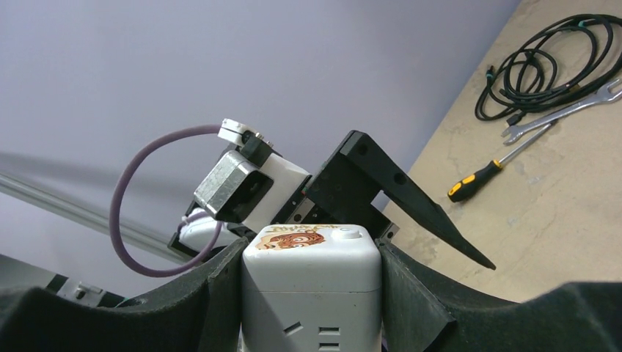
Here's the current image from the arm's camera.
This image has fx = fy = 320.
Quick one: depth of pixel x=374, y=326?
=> Looks like 121 mm.
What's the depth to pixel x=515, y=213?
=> Roughly 466 mm from the viewpoint.
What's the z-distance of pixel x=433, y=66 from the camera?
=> I'd estimate 742 mm.
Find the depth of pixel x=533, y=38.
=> Depth: 556 mm.
